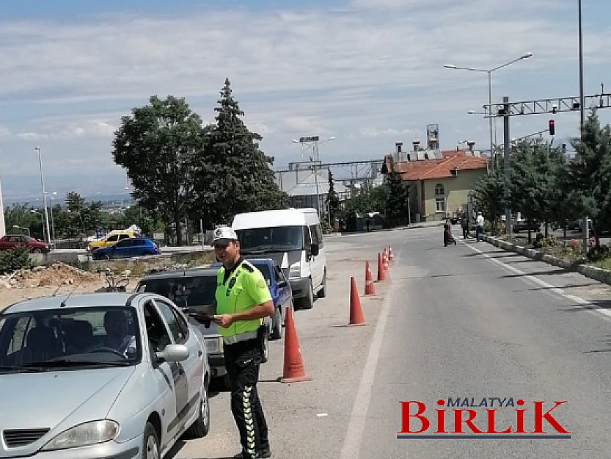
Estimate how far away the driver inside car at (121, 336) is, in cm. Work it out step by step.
Opposite edges: (118, 309), (125, 357)
Real span ~ 38.4 cm
Apparent span = sqrt((125 - 118)**2 + (357 - 309)**2) = 49 px
Focal length ~ 860 px
Depth = focal length * real span / apparent span = 860 * 38.4 / 49 = 674.0 cm
